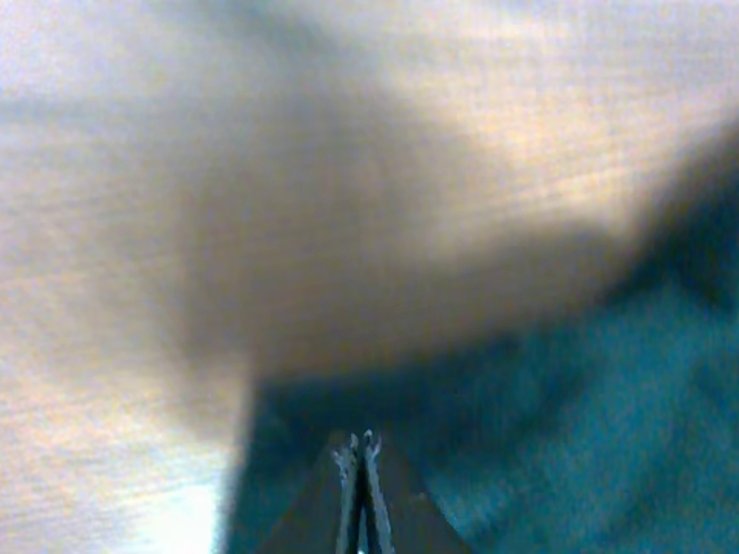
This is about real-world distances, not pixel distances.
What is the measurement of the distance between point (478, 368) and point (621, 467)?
0.176 feet

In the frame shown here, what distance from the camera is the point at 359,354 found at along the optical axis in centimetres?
15.6

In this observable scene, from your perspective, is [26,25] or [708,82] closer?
[26,25]

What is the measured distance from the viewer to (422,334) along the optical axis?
0.520 feet

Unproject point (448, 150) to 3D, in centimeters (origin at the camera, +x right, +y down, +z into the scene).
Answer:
(2.6, -4.2, 16.8)

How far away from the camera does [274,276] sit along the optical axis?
0.16 meters

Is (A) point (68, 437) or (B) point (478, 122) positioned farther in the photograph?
(B) point (478, 122)

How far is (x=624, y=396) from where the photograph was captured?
158 mm

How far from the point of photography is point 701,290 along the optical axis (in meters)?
0.16

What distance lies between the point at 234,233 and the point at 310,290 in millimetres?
30

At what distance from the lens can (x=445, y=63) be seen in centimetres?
17.2

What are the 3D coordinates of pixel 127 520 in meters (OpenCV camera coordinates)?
(-0.071, 0.071, 0.143)

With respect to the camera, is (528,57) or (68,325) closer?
(68,325)

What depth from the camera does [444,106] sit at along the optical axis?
0.17 metres

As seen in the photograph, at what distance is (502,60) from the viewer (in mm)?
174

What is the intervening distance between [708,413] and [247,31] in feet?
0.64

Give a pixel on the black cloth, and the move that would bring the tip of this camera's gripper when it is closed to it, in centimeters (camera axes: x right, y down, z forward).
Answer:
[605, 431], offset (7.6, 1.4, 6.1)

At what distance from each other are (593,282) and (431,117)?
77 millimetres
